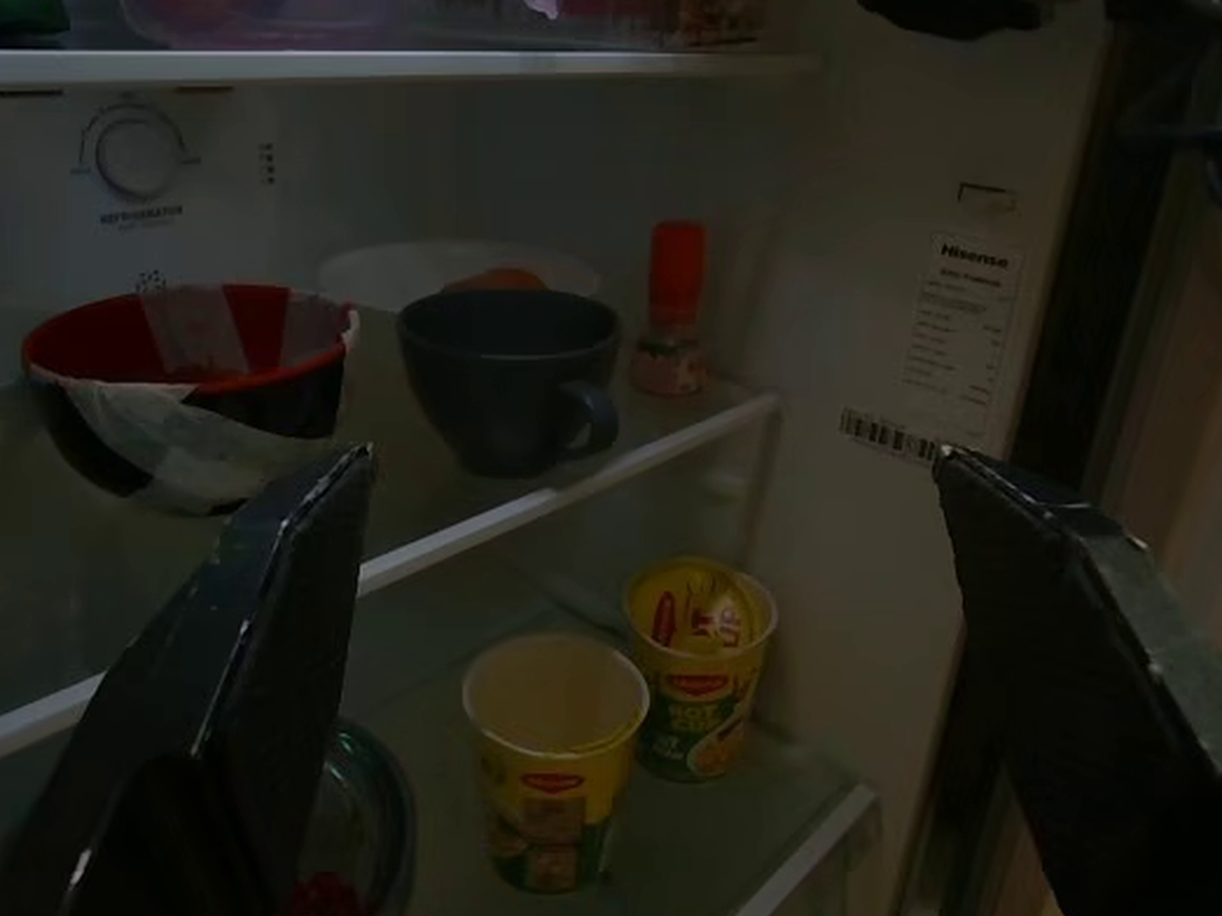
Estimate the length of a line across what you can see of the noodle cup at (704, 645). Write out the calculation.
True size ≈ 12.0 cm
Endpoints: (695, 556), (718, 775)
Apparent size = sqrt((718 - 695)^2 + (775 - 556)^2) = 220 px
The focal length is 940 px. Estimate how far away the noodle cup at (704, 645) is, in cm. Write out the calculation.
Depth = focal length * true size / apparent size = 940 * 12.0 / 220 = 51.3 cm
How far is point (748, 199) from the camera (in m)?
0.493
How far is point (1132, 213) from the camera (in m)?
0.381
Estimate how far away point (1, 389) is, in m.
0.353
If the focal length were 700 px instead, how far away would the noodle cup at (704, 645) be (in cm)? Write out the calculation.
Depth = focal length * true size / apparent size = 700 * 12.0 / 220 = 38.2 cm
